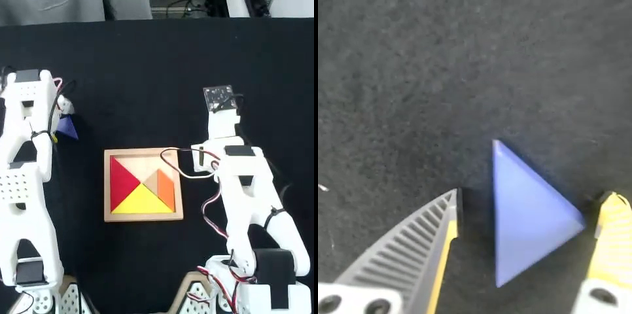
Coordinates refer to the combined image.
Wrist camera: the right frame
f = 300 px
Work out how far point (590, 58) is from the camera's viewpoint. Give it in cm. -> 9.0 cm
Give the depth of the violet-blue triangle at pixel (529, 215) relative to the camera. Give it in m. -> 0.115 m
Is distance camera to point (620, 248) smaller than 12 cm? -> Yes
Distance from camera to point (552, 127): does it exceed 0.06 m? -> Yes
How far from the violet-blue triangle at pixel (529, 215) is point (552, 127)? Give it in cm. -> 3.6 cm
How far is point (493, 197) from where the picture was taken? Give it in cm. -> 11.5 cm
